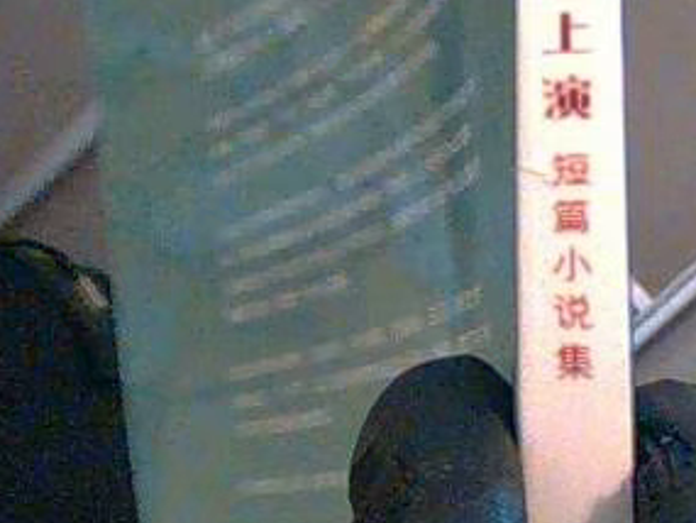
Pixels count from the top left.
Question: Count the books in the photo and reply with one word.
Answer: One

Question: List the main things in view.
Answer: A book with a green cover and a pale spine, dark rounded gripper fingers, and a grey surface with pale bars are in view.

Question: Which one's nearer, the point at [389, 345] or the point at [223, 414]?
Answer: The point at [389, 345]

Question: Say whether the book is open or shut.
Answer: The book appears to be shut.

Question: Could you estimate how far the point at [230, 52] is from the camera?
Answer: 0.191 metres

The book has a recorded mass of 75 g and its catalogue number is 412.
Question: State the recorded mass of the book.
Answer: The book's recorded mass is 75 g.

